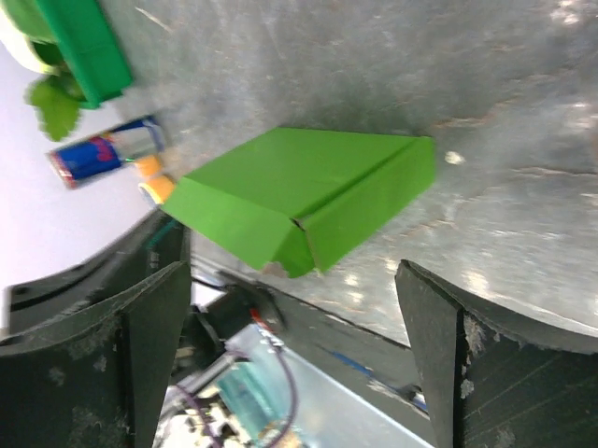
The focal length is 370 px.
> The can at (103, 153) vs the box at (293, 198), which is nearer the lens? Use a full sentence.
In the comparison between the can at (103, 153) and the box at (293, 198), the closer to the camera is the box.
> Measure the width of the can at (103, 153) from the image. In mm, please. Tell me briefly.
The can at (103, 153) has a width of 45 millimeters.
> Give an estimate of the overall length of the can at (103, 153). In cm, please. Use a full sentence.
The longest measurement of the can at (103, 153) is around 13.0 centimeters.
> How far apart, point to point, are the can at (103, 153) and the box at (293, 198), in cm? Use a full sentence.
The Euclidean distance from the can at (103, 153) to the box at (293, 198) measures 37.9 centimeters.
